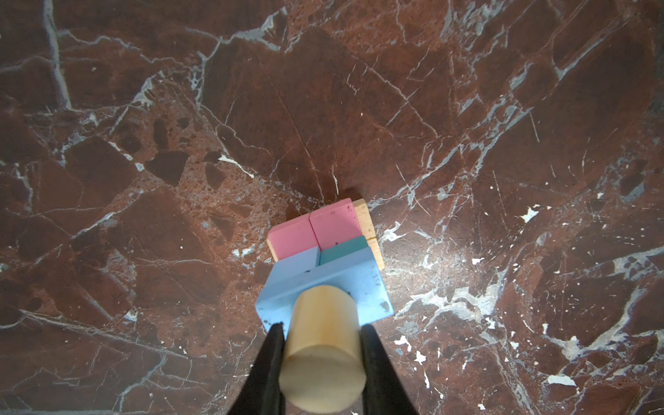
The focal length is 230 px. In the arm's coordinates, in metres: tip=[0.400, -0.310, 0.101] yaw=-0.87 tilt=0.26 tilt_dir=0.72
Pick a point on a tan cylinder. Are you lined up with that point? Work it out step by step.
Tan cylinder: pixel (323, 345)
Going straight down, the gripper lands at: (328, 341)
Error right in the picture ≈ -0.002 m
Error up in the picture ≈ 0.013 m
Picture right, in the arm's axes = (cos(yaw), sin(yaw)) = (cos(-0.87), sin(-0.87)) = (0.645, -0.764)
Picture up, in the arm's axes = (-sin(yaw), cos(yaw)) = (0.764, 0.645)
Move = error right × picture right + error up × picture up = -0.002 × (0.645, -0.764) + 0.013 × (0.764, 0.645) = (0.009, 0.010) m
Target = tip + move = (0.400, -0.310) + (0.009, 0.010) = (0.409, -0.300) m
Length of the move = √(0.009² + 0.010²) = 0.013 m
Lined up (within 0.02 m)? 0.013 < 0.02, so yes
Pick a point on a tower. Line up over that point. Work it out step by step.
Tower: pixel (312, 230)
Going straight down, the gripper lands at: (328, 341)
Error right in the picture ≈ -0.011 m
Error up in the picture ≈ 0.025 m
Picture right, in the arm's axes = (cos(yaw), sin(yaw)) = (cos(-0.87), sin(-0.87)) = (0.645, -0.764)
Picture up, in the arm's axes = (-sin(yaw), cos(yaw)) = (0.764, 0.645)
Move = error right × picture right + error up × picture up = -0.011 × (0.645, -0.764) + 0.025 × (0.764, 0.645) = (0.012, 0.025) m
Target = tip + move = (0.400, -0.310) + (0.012, 0.025) = (0.412, -0.285) m
Length of the move = √(0.012² + 0.025²) = 0.028 m
Lined up to begin with (within 0.02 m)? 0.028 ≥ 0.02, so no
